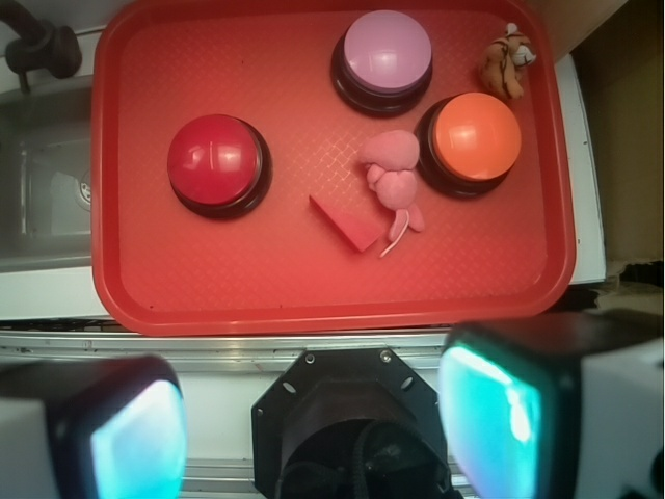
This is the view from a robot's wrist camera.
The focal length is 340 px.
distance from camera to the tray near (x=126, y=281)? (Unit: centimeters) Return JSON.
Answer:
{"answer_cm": 29.2}
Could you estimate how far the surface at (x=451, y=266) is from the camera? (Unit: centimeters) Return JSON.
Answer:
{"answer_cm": 29.7}
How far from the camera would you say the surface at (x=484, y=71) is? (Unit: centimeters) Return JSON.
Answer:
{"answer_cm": 29.3}
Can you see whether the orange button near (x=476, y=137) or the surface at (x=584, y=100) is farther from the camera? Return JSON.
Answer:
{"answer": "surface at (x=584, y=100)"}
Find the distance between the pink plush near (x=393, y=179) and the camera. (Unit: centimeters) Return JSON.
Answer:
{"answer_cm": 27.1}
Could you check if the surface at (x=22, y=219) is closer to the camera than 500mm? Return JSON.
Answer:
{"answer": true}
